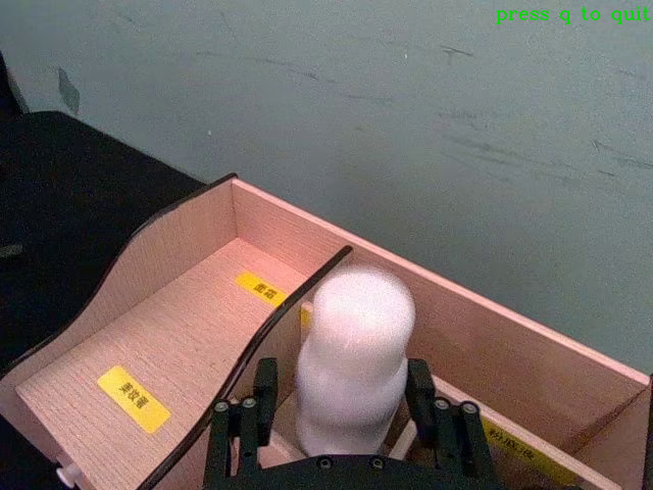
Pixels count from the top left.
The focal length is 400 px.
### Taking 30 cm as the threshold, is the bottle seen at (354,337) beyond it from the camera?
no

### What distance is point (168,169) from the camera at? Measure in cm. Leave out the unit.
56.2

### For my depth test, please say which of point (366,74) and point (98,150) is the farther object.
point (98,150)

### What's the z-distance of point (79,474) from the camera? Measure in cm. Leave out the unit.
20.9

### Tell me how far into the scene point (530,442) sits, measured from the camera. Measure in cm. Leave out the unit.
16.8

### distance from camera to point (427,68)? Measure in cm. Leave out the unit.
29.0

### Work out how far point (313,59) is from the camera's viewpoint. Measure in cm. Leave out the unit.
34.2

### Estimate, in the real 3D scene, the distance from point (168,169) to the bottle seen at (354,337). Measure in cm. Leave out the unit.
50.7

